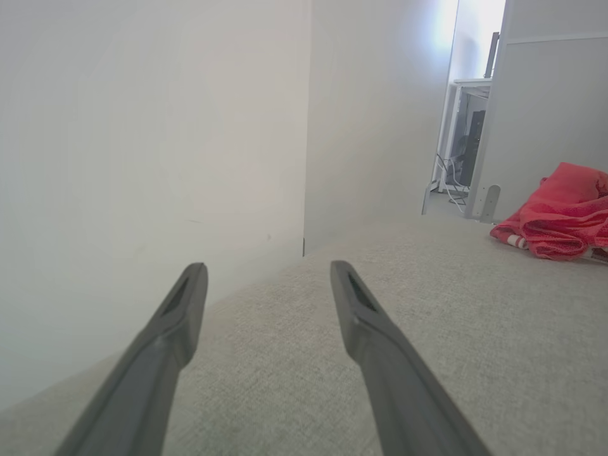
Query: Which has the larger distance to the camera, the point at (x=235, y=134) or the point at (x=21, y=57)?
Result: the point at (x=235, y=134)
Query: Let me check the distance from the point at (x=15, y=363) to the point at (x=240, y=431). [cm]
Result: 25.7 cm
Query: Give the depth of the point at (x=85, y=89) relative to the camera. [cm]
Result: 24.9 cm
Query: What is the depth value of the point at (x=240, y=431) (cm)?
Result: 14.4 cm
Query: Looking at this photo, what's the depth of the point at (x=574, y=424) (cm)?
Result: 14.8 cm
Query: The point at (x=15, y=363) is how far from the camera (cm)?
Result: 25.2 cm
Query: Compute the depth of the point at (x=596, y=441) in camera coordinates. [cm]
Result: 14.0 cm
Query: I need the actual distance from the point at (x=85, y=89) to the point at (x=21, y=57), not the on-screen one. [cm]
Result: 5.0 cm
